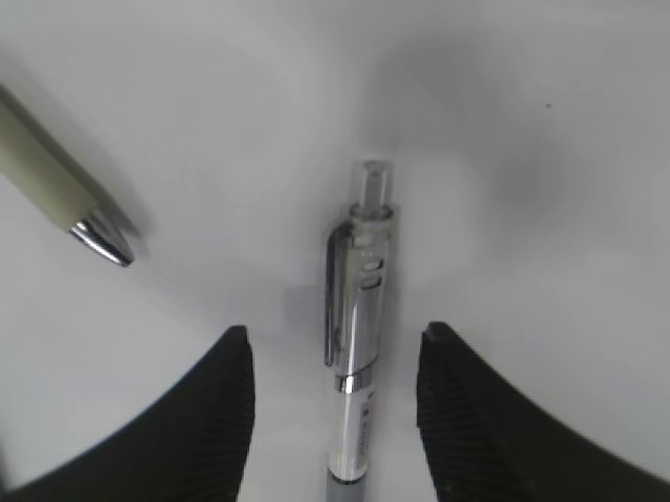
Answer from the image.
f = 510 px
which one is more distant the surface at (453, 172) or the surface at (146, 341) the surface at (146, 341)
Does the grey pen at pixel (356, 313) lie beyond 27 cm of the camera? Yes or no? no
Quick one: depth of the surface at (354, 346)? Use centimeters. 13.9 cm
